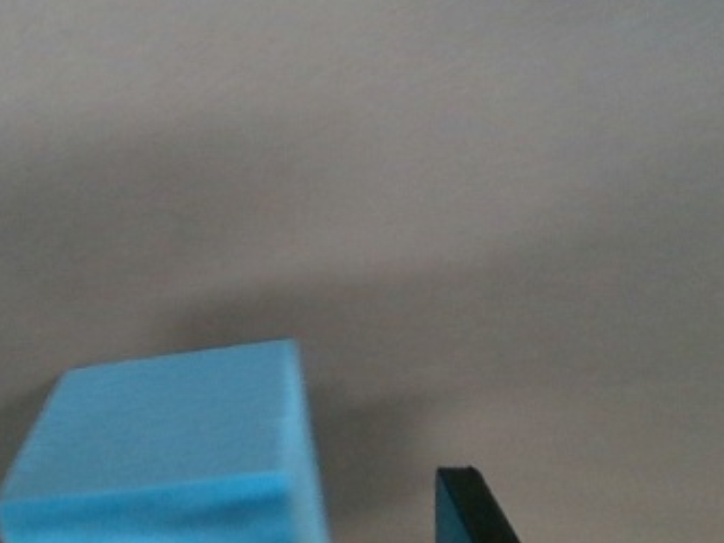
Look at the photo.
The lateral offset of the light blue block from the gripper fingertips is 0.2 in left.
